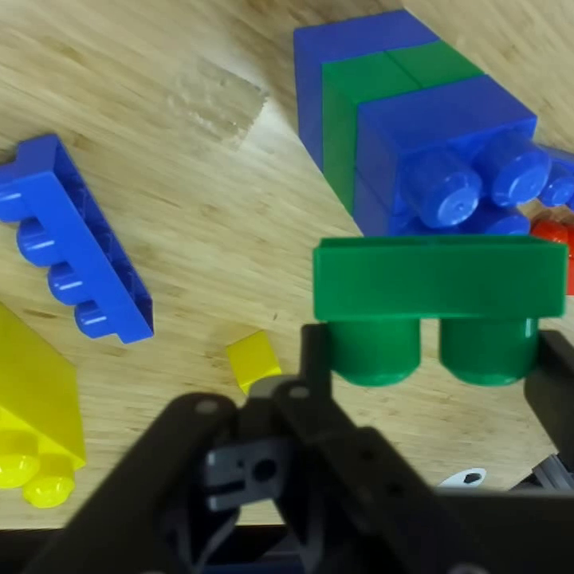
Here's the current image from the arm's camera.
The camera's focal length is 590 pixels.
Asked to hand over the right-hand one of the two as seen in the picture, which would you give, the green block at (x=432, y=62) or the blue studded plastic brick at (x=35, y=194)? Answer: The green block.
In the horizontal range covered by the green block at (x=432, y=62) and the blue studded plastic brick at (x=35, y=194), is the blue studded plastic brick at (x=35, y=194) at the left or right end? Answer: Left.
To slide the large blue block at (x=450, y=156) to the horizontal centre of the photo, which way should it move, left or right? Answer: Left.
